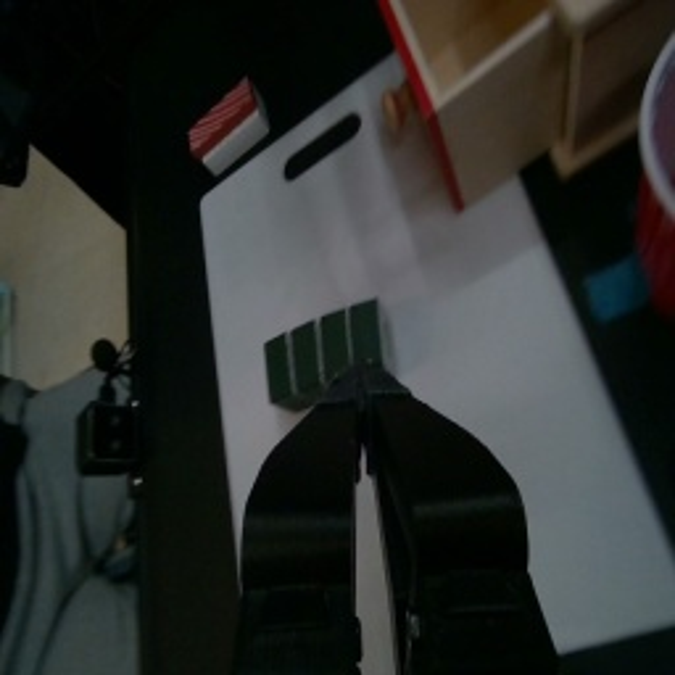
**Question:** Compare the depth of the spot at pixel (605, 433) and the sushi roll at (330, 352); which is closer to the camera?
**Answer:** The spot at pixel (605, 433).

**Question:** Compare the depth of the spot at pixel (620, 489) and the spot at pixel (272, 64); which is closer to the camera?
**Answer:** The spot at pixel (620, 489).

**Question:** Compare the depth of the spot at pixel (338, 75) and the spot at pixel (35, 328); which is closer to the camera?
**Answer:** The spot at pixel (338, 75).

**Question:** Tell me how far into the scene the spot at pixel (381, 581) sits, measured from the camera.
**Answer:** Roughly 27.3 centimetres.

**Question:** What's the straight distance from the spot at pixel (478, 325) over to the sushi roll at (330, 352)?
**Answer:** Roughly 10.5 centimetres.

**Question:** Measure the straight-line distance from the spot at pixel (35, 328) to the spot at pixel (620, 489).
**Answer:** Roughly 210.0 centimetres.

